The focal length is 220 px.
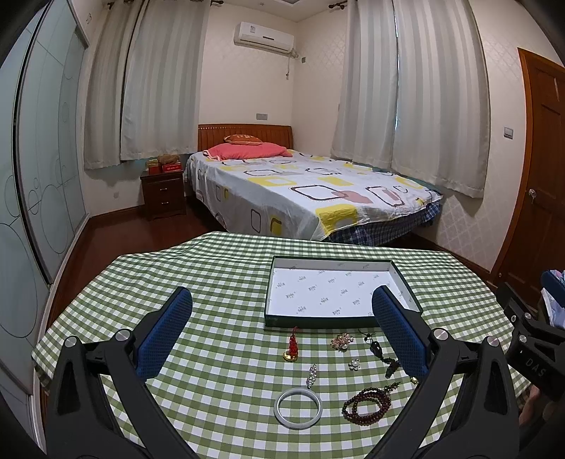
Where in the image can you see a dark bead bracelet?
[367,408]

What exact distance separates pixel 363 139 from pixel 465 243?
1.388 metres

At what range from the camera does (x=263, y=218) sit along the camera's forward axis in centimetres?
102.2

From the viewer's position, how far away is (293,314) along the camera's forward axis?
1.357 ft

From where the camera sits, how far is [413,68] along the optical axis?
1271 mm

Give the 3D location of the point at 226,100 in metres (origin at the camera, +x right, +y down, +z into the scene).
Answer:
(-0.698, -1.569, 2.299)

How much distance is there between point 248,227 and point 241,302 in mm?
763

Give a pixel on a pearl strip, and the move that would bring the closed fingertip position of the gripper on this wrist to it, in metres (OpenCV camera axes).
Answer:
(311,376), offset (0.046, 0.197, 0.150)

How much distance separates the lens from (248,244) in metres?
0.707

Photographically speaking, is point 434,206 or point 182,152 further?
point 182,152

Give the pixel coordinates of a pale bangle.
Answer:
(298,412)

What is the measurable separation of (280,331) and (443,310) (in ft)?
1.300

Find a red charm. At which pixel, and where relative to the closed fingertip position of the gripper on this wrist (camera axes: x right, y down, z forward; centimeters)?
(292, 348), offset (1.7, 16.7, 19.6)

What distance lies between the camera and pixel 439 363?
1.91 inches

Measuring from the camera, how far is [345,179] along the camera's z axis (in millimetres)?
1378

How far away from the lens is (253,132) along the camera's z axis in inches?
102.94

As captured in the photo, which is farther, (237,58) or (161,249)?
(237,58)

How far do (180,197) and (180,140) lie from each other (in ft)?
2.141

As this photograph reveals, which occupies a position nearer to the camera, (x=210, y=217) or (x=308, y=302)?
(x=308, y=302)

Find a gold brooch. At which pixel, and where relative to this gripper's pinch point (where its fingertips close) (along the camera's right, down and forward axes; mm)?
[342, 341], offset (104, 165, 206)

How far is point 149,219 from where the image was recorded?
6.421 feet

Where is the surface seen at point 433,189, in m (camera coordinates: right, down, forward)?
(1.266, -0.322, 1.501)

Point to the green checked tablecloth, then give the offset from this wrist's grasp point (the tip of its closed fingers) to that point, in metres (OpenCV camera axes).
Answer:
(212, 282), offset (-0.167, 0.096, 0.358)
